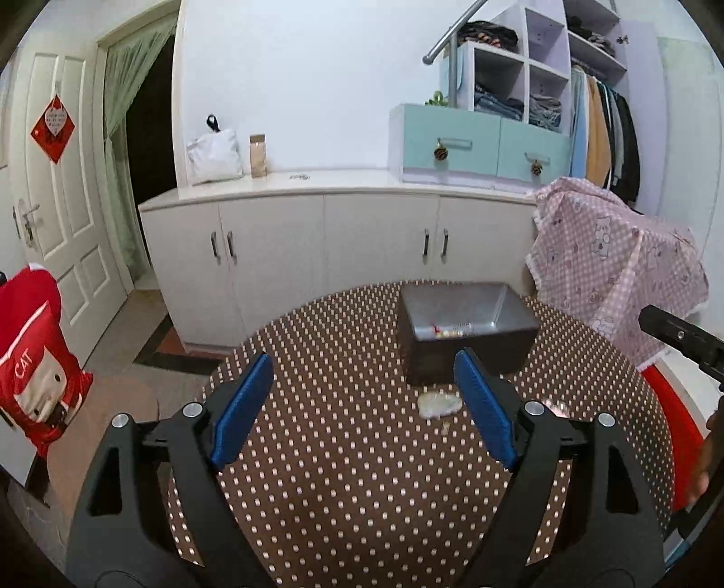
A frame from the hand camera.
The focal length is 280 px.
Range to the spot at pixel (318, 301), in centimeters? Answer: 40.1 cm
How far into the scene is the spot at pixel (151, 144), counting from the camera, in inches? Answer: 56.2 in
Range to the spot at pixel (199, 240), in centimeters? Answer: 90.7 cm
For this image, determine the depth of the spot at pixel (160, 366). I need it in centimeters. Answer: 107.3 cm
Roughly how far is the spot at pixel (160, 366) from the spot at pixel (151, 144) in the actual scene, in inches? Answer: 61.4 in
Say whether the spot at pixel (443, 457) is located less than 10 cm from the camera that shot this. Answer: no
